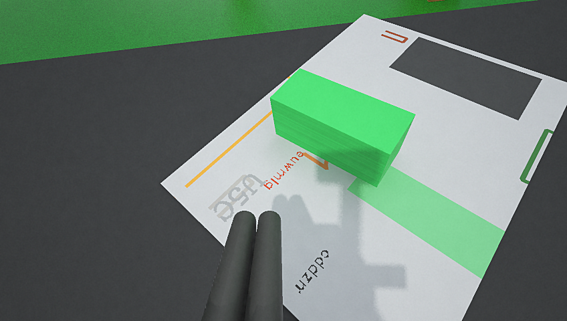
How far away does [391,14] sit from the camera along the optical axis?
1694 millimetres

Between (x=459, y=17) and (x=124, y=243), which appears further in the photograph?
(x=459, y=17)

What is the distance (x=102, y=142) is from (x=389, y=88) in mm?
304

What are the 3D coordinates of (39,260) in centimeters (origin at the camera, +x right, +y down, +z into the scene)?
(-19.5, 8.0, 22.1)

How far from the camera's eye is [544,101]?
262 mm

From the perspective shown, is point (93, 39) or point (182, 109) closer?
point (182, 109)

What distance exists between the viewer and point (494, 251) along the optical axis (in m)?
0.193

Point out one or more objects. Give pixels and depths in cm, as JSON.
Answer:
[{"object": "block", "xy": [340, 124], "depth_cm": 20.7}]

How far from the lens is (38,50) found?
1815 millimetres

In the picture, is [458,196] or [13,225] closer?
[458,196]

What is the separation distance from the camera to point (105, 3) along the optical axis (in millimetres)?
2109

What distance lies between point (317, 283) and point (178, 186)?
0.143 m

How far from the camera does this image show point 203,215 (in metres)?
0.227

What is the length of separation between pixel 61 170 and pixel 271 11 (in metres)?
1.865

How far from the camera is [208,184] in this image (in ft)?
0.799

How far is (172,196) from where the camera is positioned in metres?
0.242

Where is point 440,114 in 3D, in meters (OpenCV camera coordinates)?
(0.151, -0.044, 0.264)

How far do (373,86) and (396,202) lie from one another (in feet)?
0.440
